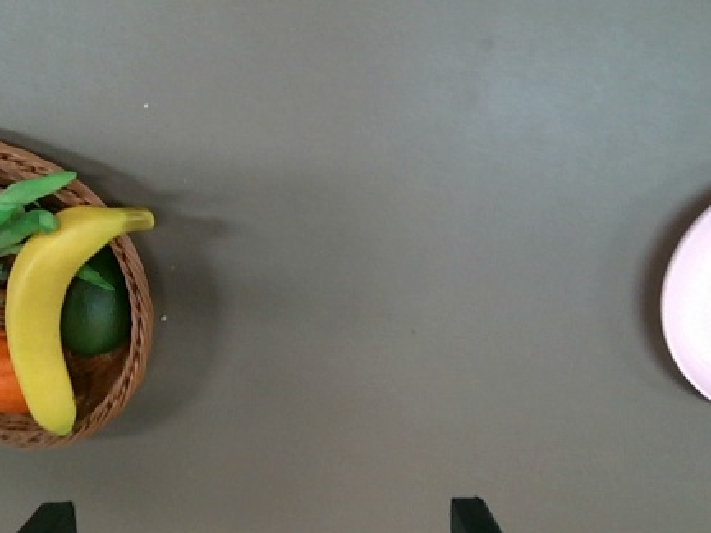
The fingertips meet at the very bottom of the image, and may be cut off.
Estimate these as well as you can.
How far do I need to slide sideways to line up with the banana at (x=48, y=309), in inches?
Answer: My estimate is 6.6 in left.
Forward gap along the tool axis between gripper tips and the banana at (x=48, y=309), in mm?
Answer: About 286 mm, forward only.
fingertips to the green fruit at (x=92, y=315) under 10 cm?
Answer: No
